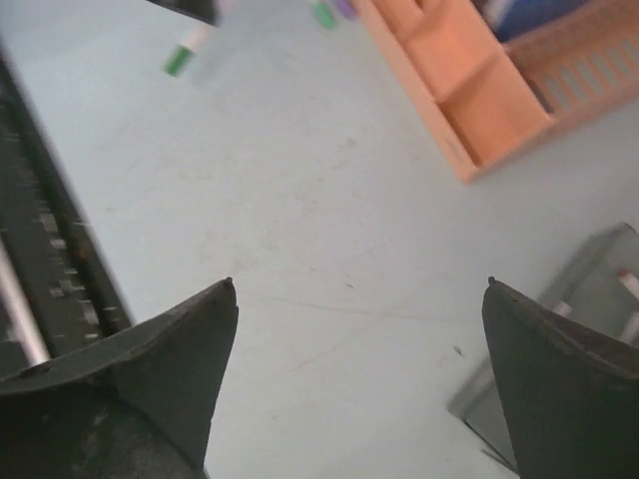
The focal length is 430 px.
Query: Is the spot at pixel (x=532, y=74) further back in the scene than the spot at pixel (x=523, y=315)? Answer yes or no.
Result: yes
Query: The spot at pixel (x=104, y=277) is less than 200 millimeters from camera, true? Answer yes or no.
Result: no
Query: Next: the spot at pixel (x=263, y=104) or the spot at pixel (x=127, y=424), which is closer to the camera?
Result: the spot at pixel (x=127, y=424)
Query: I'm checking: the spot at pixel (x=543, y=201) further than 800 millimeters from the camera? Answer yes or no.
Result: no
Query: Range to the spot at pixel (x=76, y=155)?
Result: ~453 millimeters
